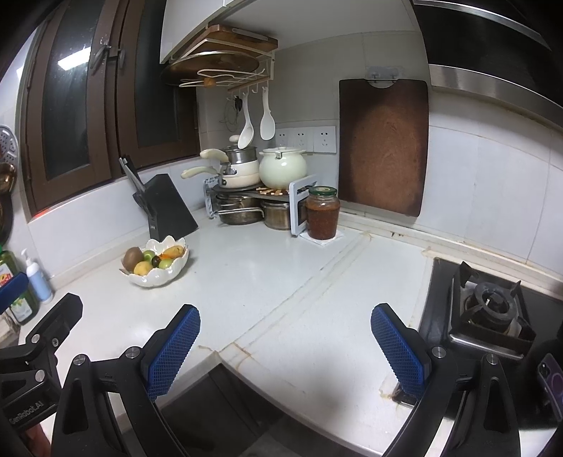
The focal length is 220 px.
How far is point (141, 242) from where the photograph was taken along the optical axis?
681 mm

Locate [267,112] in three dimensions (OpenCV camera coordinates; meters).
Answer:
(-0.047, -0.383, 0.650)

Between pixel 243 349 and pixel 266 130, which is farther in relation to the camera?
pixel 266 130

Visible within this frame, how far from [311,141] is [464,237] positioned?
1.904 feet

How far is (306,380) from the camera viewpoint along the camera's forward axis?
0.253 m

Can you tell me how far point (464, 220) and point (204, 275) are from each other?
72.1cm

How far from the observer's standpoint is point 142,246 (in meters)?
0.679

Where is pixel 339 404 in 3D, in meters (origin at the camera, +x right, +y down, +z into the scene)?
(0.076, 0.229, 0.211)

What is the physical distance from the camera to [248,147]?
28.77 inches

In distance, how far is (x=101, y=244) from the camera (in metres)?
0.566

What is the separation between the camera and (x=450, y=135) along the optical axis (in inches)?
16.34

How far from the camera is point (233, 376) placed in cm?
32.4

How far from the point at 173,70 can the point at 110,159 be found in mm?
373

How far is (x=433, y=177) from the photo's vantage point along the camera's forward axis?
0.491 m

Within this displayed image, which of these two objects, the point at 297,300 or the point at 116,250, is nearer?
the point at 297,300

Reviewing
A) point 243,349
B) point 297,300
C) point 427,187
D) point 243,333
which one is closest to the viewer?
point 243,349

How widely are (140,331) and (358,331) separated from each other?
409mm
